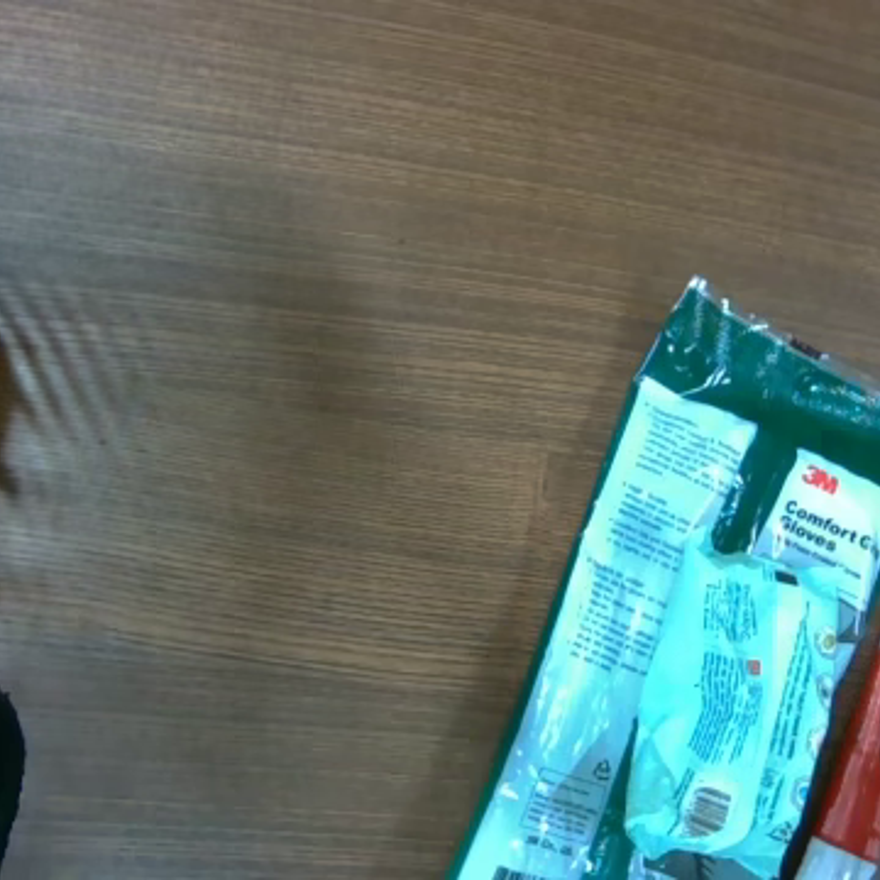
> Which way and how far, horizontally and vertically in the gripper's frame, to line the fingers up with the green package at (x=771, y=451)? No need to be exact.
You'd move 5 in to the right and 3 in down.
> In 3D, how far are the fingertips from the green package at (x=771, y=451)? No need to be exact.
About 10 in straight-line.
